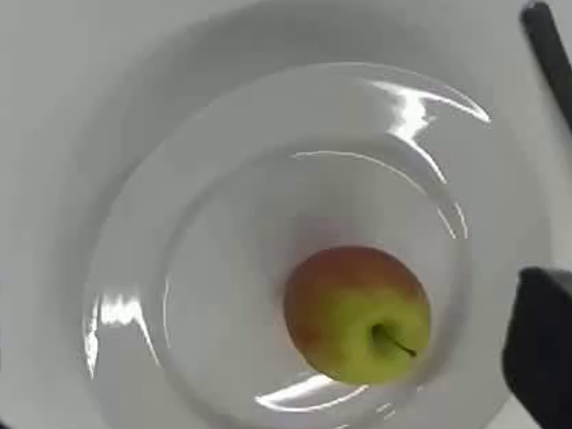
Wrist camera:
Between the glossy white round plate at (281, 100) and the red-green apple at (358, 314), how far is it in cm?
=> 10.8 centimeters.
Compute the depth of the glossy white round plate at (281, 100) in camera coordinates. Give it in cm.
=> 46.8 centimeters.
camera to the spot at pixel (44, 343) distance pls
Give it in cm.
=> 48.3 centimeters.
Tell me the distance between the spot at pixel (313, 177) and the spot at pixel (416, 315). Give it in cm.
=> 8.6 centimeters.
Find the depth of the red-green apple at (358, 314). Give it in cm.
=> 45.7 centimeters.
At what distance from the camera does the spot at pixel (206, 102) appear in cm?
=> 47.7 centimeters.
How far back from the lens is the spot at pixel (253, 82) in cm?
=> 45.8 centimeters.
